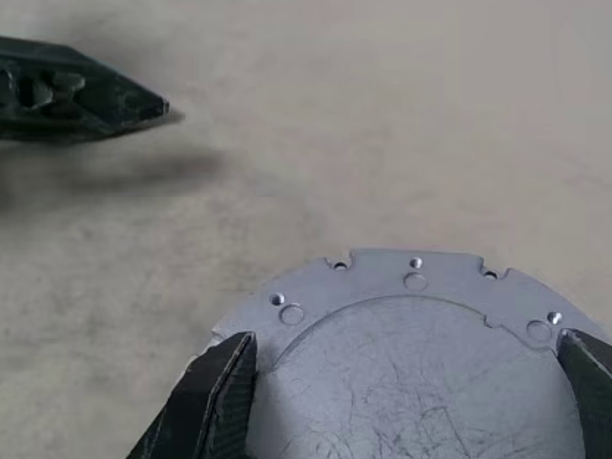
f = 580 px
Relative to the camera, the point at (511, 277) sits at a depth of 112 mm.
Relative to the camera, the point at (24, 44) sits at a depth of 169 mm.
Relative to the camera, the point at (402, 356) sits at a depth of 99 mm.
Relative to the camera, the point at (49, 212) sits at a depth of 197 mm.
